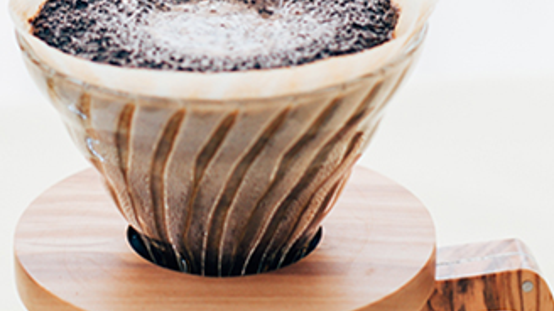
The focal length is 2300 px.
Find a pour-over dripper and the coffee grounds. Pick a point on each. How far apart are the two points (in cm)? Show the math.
Pour-over dripper: at (233, 122), depth ≈ 61.8 cm
Coffee grounds: at (211, 12), depth ≈ 66.1 cm
Offset in the image plane ≈ 3.3 cm
Depth offset = 66.1 - 61.8 = 4.3 cm
Straight-line distance = √(offset in the image plane² + depth offset²) = √(3.3² + 4.3²) = 5.4 cm
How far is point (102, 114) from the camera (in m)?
0.63
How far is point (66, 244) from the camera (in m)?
0.68
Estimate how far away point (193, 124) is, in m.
0.62
